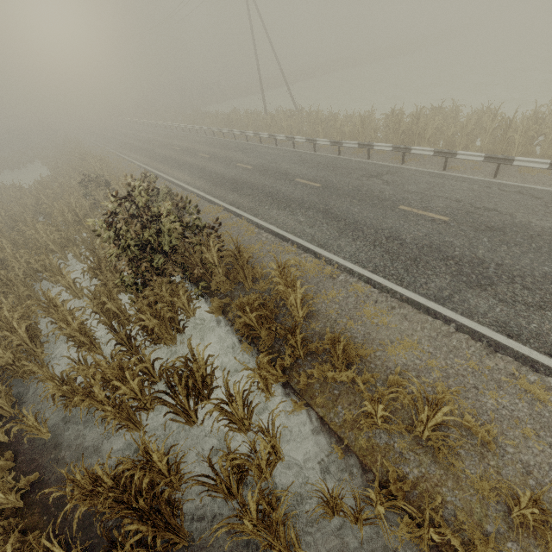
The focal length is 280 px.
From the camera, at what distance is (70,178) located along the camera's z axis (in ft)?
68.5

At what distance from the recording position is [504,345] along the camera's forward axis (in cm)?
574

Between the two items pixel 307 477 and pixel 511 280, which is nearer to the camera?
pixel 307 477

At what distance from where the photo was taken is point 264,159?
58.8 feet

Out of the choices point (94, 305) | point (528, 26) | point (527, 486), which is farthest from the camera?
point (528, 26)

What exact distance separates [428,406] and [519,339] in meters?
3.23

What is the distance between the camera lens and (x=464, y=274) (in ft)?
23.9

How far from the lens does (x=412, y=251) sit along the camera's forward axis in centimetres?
835

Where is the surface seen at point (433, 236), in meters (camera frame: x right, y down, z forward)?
(4.92, -1.23, 8.63)

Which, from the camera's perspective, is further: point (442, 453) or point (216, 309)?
point (216, 309)

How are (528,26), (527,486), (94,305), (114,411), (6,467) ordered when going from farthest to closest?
(528,26)
(94,305)
(6,467)
(114,411)
(527,486)

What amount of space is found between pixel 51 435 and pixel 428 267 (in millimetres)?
10533

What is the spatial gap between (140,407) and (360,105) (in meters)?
32.2

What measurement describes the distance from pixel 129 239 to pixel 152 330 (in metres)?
2.76

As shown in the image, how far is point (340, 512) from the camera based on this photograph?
15.2 ft

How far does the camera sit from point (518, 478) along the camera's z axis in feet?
14.0

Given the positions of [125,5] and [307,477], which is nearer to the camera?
[307,477]

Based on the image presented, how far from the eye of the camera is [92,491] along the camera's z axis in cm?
427

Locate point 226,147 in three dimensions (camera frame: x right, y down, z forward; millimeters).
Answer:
(-4015, -10439, 22344)
